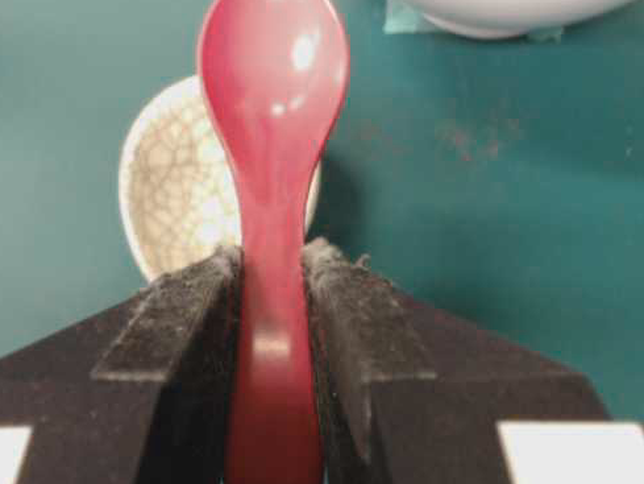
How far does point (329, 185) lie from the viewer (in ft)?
1.008

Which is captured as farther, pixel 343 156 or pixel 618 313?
pixel 343 156

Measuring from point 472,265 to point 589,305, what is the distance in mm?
39

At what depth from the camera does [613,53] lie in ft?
1.095

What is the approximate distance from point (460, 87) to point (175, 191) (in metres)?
0.116

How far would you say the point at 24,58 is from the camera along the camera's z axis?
338mm

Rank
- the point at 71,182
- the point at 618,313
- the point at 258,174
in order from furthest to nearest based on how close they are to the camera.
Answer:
1. the point at 71,182
2. the point at 618,313
3. the point at 258,174

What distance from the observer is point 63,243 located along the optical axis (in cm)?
29.8

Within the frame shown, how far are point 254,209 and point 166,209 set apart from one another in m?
0.132

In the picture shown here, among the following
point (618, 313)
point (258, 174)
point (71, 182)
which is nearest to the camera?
point (258, 174)

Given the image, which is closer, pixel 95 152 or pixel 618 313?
pixel 618 313

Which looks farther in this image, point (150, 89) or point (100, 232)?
point (150, 89)

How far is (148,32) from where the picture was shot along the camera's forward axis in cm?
34.3

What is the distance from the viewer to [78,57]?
33.8 centimetres

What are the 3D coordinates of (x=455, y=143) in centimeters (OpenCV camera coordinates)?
(4.9, -3.6, 31.5)

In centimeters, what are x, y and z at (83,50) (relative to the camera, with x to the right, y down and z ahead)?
(-9.6, -7.7, 34.0)

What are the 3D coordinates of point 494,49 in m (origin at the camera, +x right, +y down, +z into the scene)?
(0.067, -0.075, 0.337)

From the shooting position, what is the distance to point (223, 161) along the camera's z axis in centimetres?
29.9

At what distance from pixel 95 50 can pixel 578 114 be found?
18.9 cm

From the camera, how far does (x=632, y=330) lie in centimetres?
27.9

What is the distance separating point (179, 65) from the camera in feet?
1.099

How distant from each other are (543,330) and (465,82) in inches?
4.06
